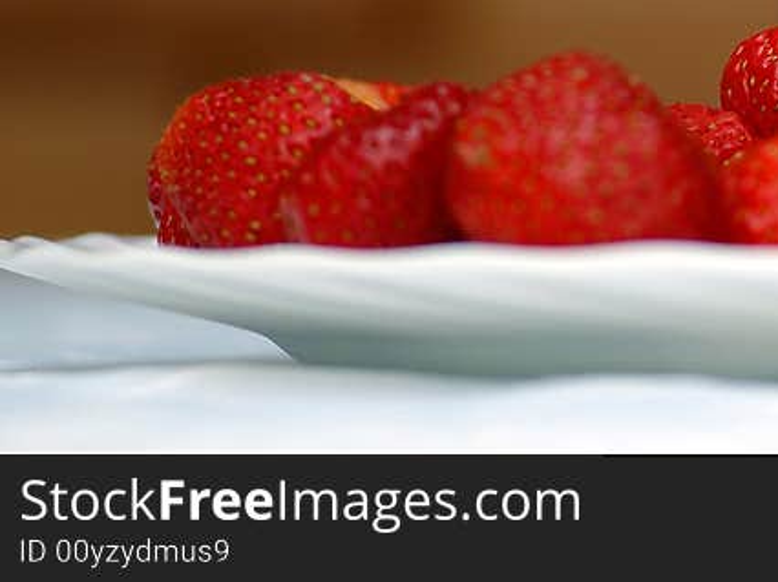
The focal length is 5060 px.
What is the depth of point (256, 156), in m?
0.64
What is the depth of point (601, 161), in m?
0.60
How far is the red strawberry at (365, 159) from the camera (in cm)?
61.3
